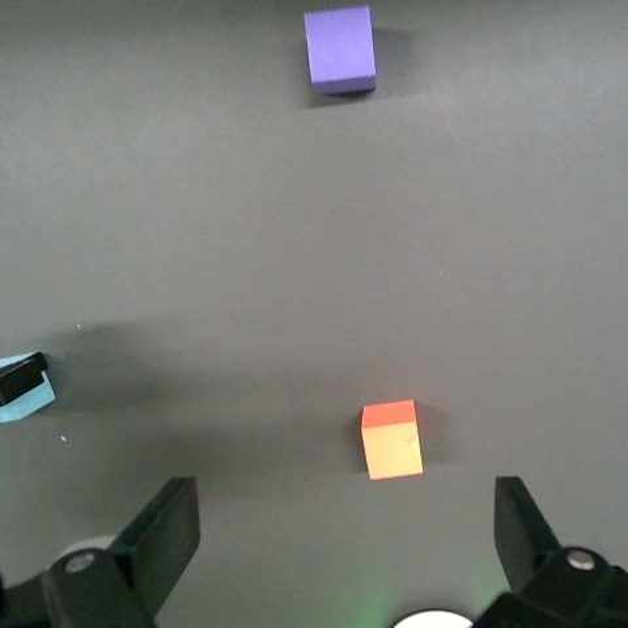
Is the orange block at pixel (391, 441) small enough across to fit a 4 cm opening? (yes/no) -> No
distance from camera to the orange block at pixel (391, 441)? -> 55.6 cm
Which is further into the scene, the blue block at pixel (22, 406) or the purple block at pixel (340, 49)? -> The blue block
